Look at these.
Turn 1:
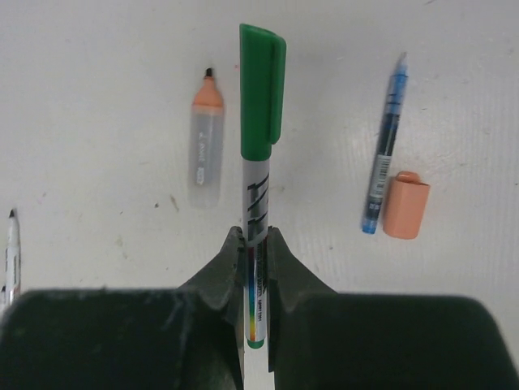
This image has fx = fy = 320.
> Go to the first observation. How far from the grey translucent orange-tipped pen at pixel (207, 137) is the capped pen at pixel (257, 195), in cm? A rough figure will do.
13
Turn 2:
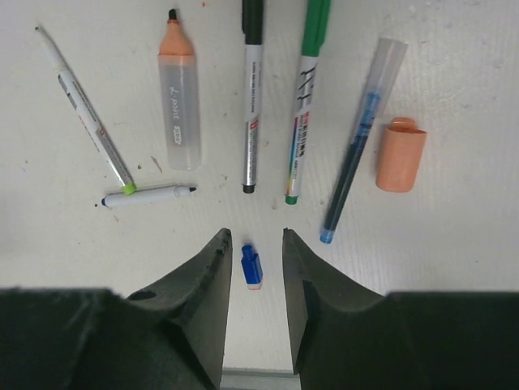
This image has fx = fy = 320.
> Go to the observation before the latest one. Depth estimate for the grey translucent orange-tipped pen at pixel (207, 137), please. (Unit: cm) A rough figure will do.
23
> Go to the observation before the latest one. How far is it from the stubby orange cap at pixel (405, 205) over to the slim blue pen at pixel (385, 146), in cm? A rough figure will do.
4
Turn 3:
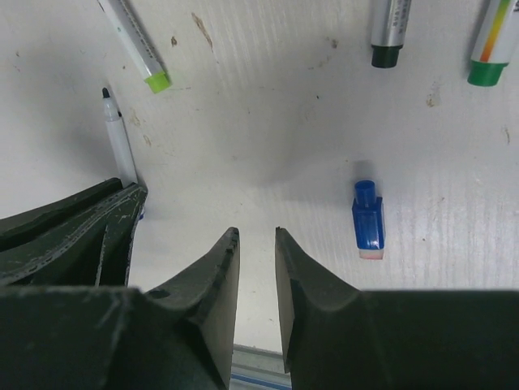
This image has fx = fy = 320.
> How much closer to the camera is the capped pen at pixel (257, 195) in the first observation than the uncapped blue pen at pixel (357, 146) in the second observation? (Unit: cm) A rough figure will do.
9
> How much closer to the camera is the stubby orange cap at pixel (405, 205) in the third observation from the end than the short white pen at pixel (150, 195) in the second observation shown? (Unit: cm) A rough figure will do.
4
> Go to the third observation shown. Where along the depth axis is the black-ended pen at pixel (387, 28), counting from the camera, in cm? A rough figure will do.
10
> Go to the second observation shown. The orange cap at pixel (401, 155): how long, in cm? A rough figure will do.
5
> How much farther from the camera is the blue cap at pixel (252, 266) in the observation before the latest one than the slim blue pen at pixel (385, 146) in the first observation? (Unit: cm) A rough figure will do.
5
